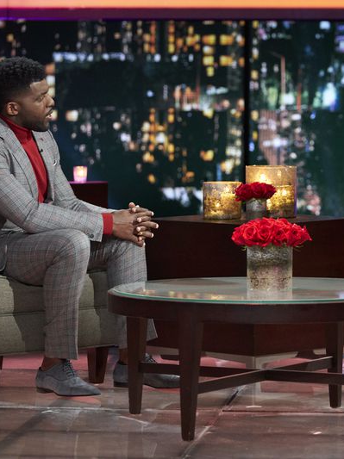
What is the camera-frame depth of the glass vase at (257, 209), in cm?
944.5
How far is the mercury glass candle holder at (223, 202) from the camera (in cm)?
977.3
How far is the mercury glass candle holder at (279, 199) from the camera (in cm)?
982.0
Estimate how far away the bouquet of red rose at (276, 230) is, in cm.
735.9
